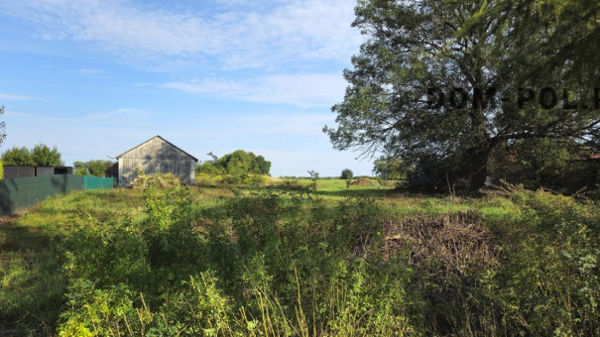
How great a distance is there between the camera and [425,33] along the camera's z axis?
2117cm

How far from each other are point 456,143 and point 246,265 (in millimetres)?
18010

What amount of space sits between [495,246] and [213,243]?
4999 mm

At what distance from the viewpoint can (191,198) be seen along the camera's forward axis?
5.48 metres

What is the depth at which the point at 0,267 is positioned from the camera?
4233mm

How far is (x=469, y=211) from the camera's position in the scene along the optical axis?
8.77 metres

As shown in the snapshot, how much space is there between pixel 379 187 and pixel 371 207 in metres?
21.6

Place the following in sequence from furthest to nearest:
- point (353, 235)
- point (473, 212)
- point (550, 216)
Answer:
point (473, 212) > point (353, 235) > point (550, 216)

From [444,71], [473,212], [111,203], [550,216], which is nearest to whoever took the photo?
[550,216]

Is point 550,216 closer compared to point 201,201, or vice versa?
point 550,216

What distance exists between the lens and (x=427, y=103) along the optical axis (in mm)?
20533

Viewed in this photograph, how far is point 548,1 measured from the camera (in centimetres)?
449

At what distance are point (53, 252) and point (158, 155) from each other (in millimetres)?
33663

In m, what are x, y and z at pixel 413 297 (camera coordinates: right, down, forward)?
(1.14, 1.31, 4.08)

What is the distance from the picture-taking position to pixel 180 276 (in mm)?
4022

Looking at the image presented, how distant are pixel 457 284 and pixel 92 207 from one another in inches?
474

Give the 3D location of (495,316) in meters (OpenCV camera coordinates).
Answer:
(1.98, 1.51, 4.12)

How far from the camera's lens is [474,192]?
19.7m

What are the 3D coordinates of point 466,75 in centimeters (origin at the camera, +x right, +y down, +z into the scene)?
(792, -440, 1968)

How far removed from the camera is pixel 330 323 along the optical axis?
10.9 feet

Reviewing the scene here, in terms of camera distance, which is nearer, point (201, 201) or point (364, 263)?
point (364, 263)

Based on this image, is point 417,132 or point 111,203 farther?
point 417,132

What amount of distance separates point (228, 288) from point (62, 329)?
4.69ft
